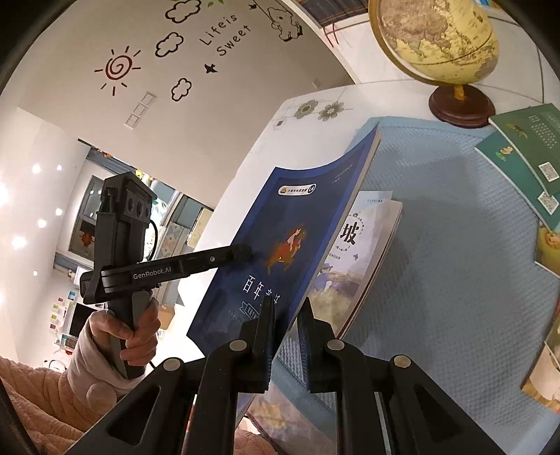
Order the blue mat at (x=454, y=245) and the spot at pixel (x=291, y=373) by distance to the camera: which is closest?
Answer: the blue mat at (x=454, y=245)
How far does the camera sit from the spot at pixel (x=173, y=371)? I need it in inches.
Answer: 2.5 in
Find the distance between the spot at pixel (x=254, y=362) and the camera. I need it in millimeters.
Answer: 75 mm
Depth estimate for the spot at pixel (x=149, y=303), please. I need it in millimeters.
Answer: 189 mm
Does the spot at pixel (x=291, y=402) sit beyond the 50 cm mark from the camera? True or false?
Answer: false
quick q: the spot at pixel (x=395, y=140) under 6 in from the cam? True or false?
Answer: false
